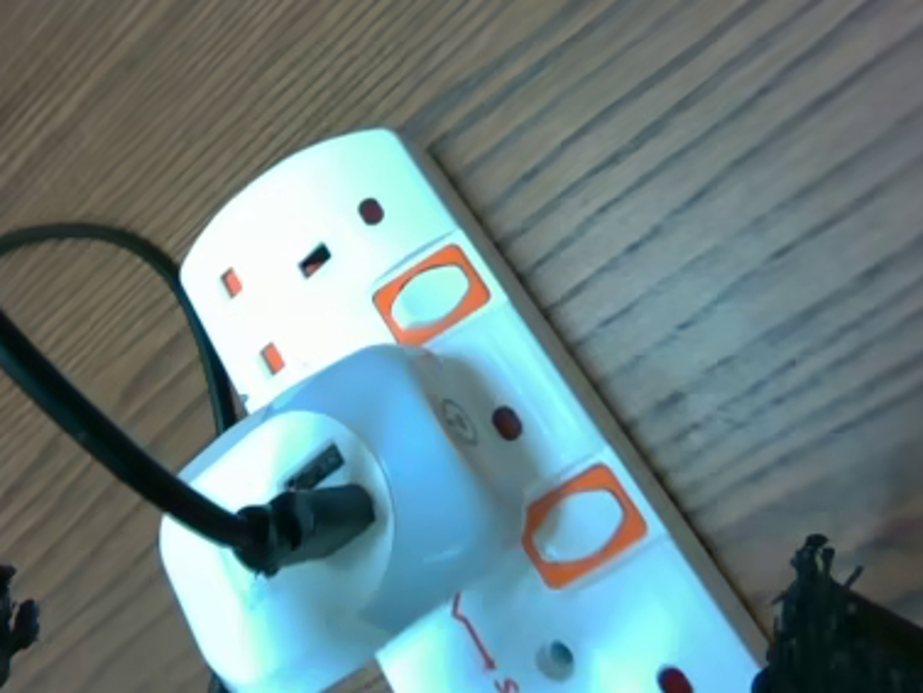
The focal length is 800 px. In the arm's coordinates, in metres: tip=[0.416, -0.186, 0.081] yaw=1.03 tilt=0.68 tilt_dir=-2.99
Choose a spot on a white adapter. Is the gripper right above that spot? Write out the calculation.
White adapter: at (441, 510)
Spot straight below the gripper: (515, 547)
Error right in the image ~ -0.009 m
Error up in the image ~ 0.007 m
Image right, in the arm's axes = (cos(yaw), sin(yaw)) = (cos(1.03), sin(1.03)) = (0.515, 0.857)
Image up, in the arm's axes = (-sin(yaw), cos(yaw)) = (-0.857, 0.515)
Move = error right * image right + error up * image up = -0.009 * (0.515, 0.857) + 0.007 * (-0.857, 0.515) = (-0.011, -0.004) m
Target = tip + move = (0.416, -0.186) + (-0.011, -0.004) = (0.405, -0.190) m
Length of the move = sqrt((-0.011)**2 + (-0.004)**2) = 0.012 m
Lined up (within 0.02 m)? 0.012 < 0.02, so yes
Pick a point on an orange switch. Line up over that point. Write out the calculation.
Orange switch: at (581, 527)
Spot straight below the gripper: (515, 547)
Error right in the image ~ 0.006 m
Error up in the image ~ 0.000 m
Image right, in the arm's axes = (cos(yaw), sin(yaw)) = (cos(1.03), sin(1.03)) = (0.515, 0.857)
Image up, in the arm's axes = (-sin(yaw), cos(yaw)) = (-0.857, 0.515)
Move = error right * image right + error up * image up = 0.006 * (0.515, 0.857) + 0.000 * (-0.857, 0.515) = (0.003, 0.005) m
Target = tip + move = (0.416, -0.186) + (0.003, 0.005) = (0.419, -0.181) m
Length of the move = sqrt(0.003**2 + 0.005**2) = 0.006 m
Already lined up (within 0.02 m)? 0.006 < 0.02, so yes
